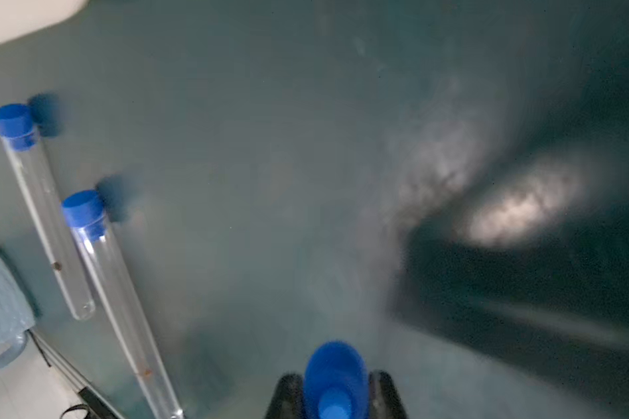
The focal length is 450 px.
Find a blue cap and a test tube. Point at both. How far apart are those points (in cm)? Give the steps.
Blue cap: pixel (334, 371), depth: about 8.3 cm
Test tube: pixel (81, 209), depth: about 20.3 cm
Gap in the image plane: about 11.4 cm
Depth gap = 20.3 - 8.3 = 12.0 cm
Distance = sqrt(gap in the image plane^2 + depth gap^2) = sqrt(11.4^2 + 12.0^2) = 16.6 cm
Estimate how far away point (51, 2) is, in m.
0.113
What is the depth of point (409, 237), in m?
0.096
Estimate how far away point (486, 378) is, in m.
0.098
